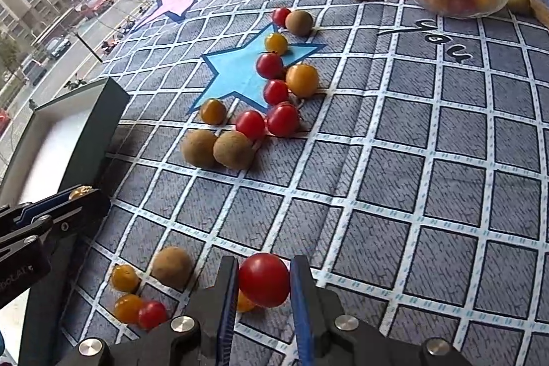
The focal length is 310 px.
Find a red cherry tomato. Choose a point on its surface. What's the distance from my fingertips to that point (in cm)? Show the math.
Where the fingertips would meet: pixel (264, 273), depth ≈ 12.9 cm
Red cherry tomato: pixel (264, 280), depth ≈ 11.1 cm
Forward = object depth - fingertip depth = 11.1 - 12.9 = -1.8 cm
Right of the fingertips ≈ 0.0 cm
Down from the fingertips ≈ -0.2 cm
Total distance = √(forward² + right² + down²) = √((-1.8)² + 0.0² + (-0.2)²) = 1.8 cm
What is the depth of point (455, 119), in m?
0.163
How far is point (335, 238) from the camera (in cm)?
16.0
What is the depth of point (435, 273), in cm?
13.1
